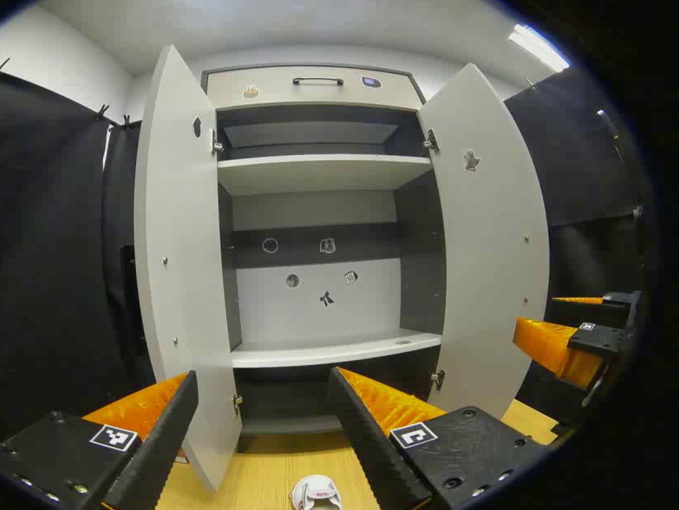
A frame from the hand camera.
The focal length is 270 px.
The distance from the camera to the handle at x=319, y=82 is 46.4cm.
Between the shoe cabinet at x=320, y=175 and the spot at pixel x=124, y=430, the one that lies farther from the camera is the shoe cabinet at x=320, y=175.
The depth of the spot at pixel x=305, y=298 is 72.9cm.
